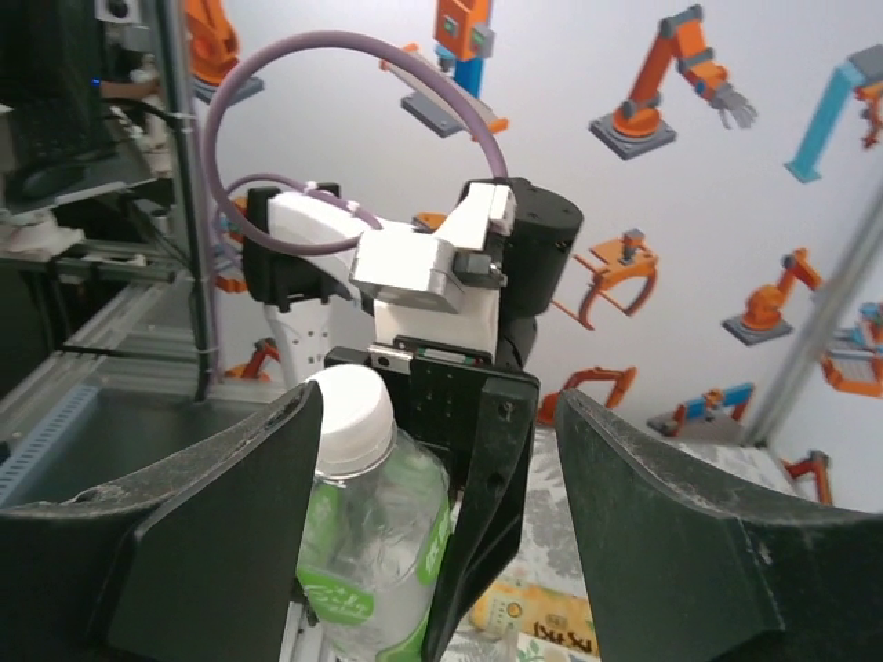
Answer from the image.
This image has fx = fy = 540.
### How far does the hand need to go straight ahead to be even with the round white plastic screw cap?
Around 0.8 centimetres.

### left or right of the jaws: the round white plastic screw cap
Left.

